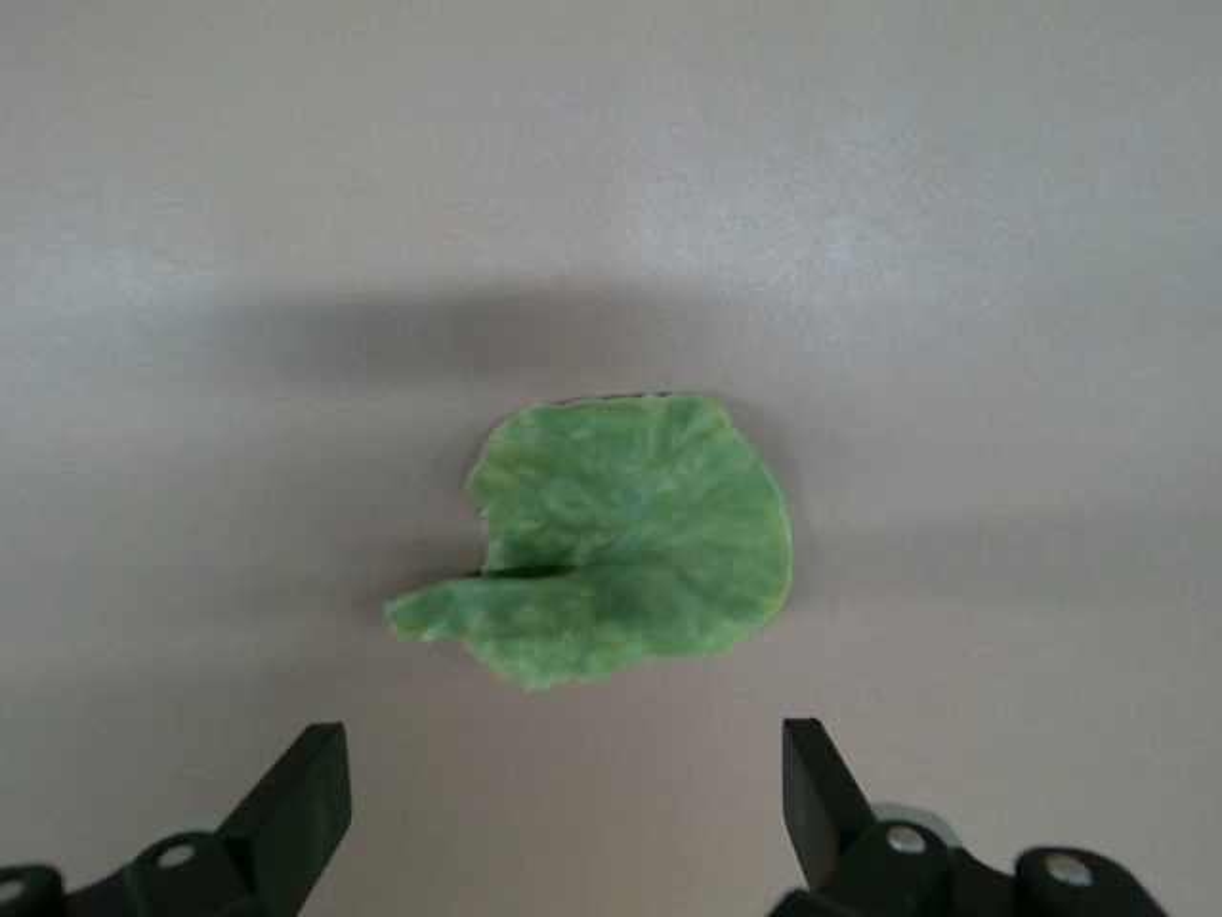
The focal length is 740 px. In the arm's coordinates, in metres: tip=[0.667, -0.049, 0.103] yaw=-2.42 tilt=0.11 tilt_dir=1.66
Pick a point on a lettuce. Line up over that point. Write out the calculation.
Lettuce: pixel (617, 539)
Spot straight below the gripper: (601, 565)
Error right in the picture ≈ 0.005 m
Error up in the picture ≈ 0.009 m
Picture right, in the arm's axes = (cos(yaw), sin(yaw)) = (cos(-2.42), sin(-2.42)) = (-0.751, -0.661)
Picture up, in the arm's axes = (-sin(yaw), cos(yaw)) = (0.661, -0.751)
Move = error right · picture right + error up · picture up = 0.005 · (-0.751, -0.661) + 0.009 · (0.661, -0.751) = (0.002, -0.010) m
Goal = tip + move = (0.667, -0.049) + (0.002, -0.010) = (0.669, -0.059) m
Length of the move = √(0.002² + (-0.010)²) = 0.010 m
Already lined up (within 0.02 m)? 0.010 < 0.02, so yes
